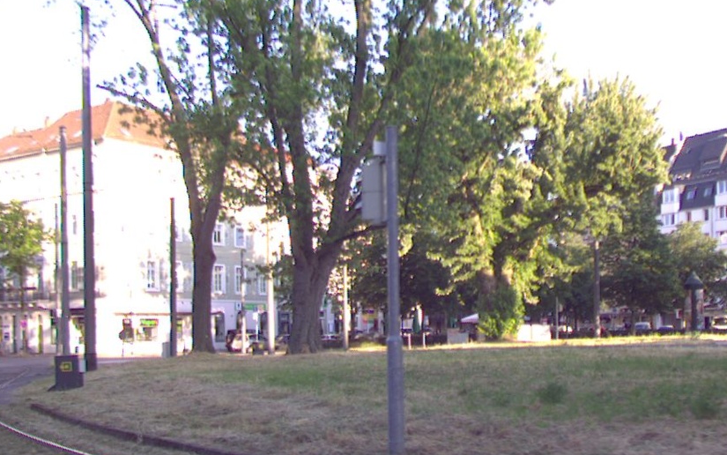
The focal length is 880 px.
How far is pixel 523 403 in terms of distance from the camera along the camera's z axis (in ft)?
38.3

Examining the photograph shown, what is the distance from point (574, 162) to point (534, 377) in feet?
142

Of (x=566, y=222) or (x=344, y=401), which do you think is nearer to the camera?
(x=344, y=401)

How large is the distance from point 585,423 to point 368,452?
2548mm

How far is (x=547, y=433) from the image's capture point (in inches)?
356

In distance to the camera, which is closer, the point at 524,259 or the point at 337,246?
the point at 337,246

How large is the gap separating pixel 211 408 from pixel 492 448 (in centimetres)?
639

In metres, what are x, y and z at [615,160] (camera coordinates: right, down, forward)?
(13.74, -3.55, 47.56)

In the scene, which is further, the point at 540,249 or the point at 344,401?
the point at 540,249

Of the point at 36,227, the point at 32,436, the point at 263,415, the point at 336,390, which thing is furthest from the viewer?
the point at 36,227

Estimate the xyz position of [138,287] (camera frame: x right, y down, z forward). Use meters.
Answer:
(-18.75, 5.01, 75.58)

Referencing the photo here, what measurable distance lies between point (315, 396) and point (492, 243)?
37921mm

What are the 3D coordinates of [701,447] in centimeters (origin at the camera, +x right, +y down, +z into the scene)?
(297, 186, 738)

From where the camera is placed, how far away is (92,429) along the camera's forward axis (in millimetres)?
13255

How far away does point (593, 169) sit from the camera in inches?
1948

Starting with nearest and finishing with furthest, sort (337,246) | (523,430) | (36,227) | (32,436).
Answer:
(523,430) < (32,436) < (337,246) < (36,227)

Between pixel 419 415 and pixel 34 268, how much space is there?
240ft

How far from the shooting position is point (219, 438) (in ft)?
34.2

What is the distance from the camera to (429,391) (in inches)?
574

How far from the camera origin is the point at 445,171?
2513cm

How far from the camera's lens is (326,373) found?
66.8 feet

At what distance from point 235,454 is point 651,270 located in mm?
62570

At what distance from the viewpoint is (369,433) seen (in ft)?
31.9
